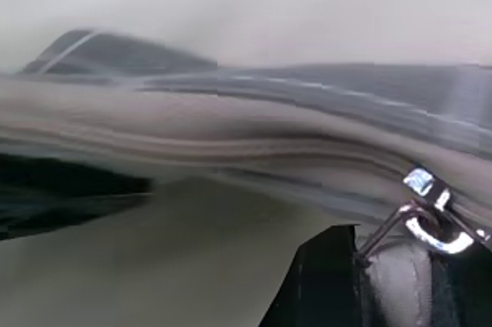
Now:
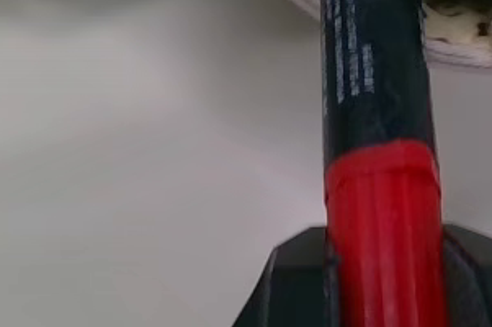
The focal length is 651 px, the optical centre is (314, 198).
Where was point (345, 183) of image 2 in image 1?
moved
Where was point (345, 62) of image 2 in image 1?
moved
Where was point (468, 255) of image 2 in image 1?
on the gripper
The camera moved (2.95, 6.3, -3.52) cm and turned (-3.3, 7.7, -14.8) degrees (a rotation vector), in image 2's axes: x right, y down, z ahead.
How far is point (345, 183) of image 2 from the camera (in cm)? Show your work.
Match in image 1: it moved, so can't triangulate
Depth by eye ≈ 9.4 cm
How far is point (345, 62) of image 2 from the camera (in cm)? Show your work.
Match in image 1: it moved, so can't triangulate
Depth by eye ≈ 10.6 cm
